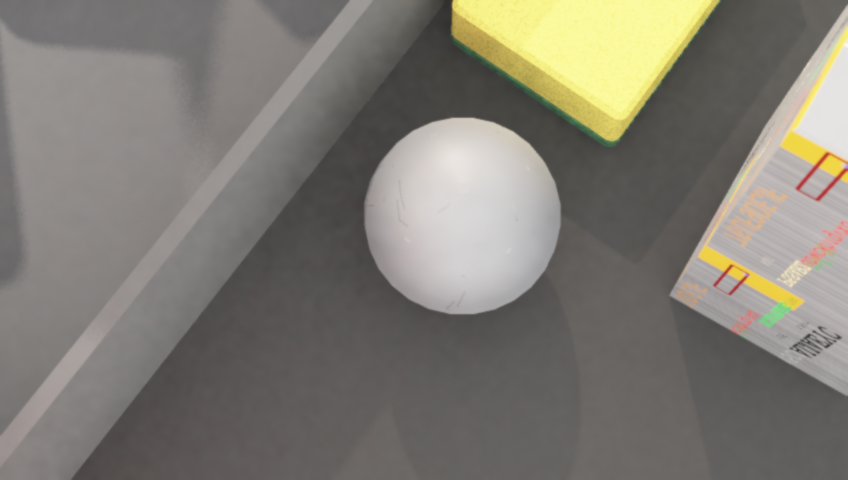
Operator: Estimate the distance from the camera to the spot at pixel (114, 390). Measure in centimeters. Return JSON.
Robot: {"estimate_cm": 47.9}
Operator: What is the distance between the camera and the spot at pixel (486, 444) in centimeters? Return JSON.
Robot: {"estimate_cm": 50.1}
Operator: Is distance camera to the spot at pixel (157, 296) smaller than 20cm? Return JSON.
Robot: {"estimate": false}
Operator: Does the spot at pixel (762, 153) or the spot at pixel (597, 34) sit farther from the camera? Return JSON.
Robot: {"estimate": "spot at pixel (597, 34)"}
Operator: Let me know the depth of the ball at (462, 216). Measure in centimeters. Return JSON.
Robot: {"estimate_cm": 45.3}
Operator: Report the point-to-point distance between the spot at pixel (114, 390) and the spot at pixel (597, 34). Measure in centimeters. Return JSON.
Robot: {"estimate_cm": 20.7}
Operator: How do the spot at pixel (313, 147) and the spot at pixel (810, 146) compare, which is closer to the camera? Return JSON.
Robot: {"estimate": "spot at pixel (810, 146)"}
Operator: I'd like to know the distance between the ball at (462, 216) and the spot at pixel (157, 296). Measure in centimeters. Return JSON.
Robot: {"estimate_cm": 10.1}
